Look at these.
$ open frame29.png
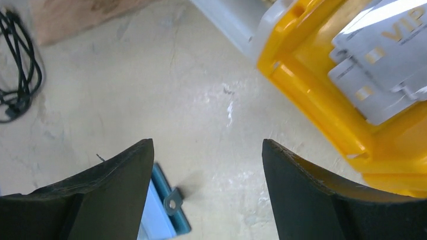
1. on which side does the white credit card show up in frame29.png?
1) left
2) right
2
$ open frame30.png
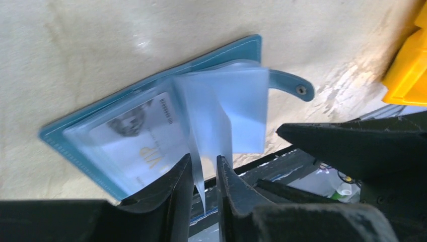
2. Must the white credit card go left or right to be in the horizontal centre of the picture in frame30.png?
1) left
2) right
2
